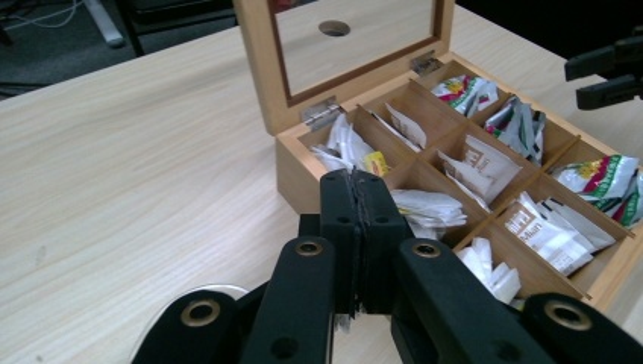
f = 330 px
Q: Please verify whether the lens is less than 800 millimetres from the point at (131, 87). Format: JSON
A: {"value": true}
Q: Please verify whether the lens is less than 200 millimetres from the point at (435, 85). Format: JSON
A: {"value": false}
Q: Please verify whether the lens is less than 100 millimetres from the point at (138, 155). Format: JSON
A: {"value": false}
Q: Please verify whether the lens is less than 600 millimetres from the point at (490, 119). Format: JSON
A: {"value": true}
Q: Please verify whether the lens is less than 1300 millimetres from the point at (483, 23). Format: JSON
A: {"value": true}
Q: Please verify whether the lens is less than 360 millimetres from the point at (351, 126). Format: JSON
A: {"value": true}
